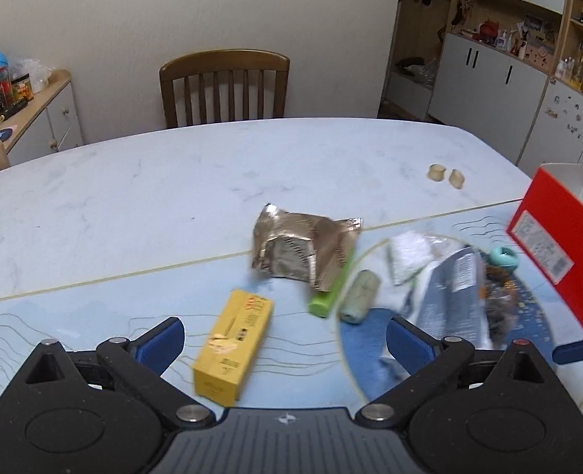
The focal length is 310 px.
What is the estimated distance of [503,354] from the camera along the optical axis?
0.077 m

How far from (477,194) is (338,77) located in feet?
3.273

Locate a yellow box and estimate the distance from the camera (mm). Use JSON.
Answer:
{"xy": [234, 347], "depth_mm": 190}

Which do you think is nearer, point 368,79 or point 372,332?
point 372,332

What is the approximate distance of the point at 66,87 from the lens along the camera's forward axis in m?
0.751

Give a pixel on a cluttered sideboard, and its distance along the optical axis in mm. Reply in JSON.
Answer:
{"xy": [43, 111], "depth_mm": 571}

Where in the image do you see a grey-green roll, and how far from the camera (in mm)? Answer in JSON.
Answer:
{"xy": [358, 296], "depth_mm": 249}

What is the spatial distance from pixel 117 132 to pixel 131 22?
42.0cm

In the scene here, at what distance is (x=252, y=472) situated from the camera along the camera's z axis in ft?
0.131

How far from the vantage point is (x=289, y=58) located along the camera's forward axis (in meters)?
1.086

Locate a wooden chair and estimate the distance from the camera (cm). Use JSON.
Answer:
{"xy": [224, 86], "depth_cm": 103.2}

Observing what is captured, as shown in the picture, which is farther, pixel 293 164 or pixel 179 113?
pixel 179 113

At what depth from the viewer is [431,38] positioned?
7.721 feet

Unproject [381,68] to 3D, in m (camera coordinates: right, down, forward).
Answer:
(0.410, -0.763, 1.246)

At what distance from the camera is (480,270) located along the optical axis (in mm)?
211

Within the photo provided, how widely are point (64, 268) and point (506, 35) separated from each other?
296.7cm

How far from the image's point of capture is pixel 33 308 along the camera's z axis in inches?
8.54

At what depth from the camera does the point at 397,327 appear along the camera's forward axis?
0.126 meters

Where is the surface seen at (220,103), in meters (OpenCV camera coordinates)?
(-0.260, -0.493, 1.070)

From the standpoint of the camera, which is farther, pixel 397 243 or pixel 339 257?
pixel 397 243

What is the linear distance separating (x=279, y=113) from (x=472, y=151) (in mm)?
757

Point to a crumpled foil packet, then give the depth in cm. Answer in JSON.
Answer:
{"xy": [306, 246], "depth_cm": 24.7}

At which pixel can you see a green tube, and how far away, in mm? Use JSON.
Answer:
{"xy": [320, 304], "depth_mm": 242}
